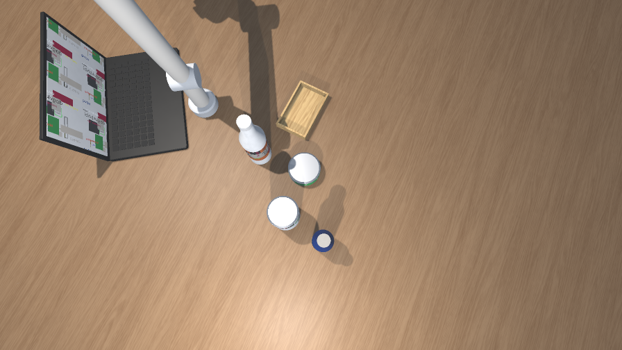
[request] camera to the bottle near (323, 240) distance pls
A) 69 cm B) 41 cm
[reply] A
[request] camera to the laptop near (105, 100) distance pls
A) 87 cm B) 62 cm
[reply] A
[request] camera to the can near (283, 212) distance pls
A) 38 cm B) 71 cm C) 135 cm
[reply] B
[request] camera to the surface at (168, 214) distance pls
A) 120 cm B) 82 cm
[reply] B
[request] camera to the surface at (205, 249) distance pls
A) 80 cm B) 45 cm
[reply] A
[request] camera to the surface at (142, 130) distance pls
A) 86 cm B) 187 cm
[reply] A
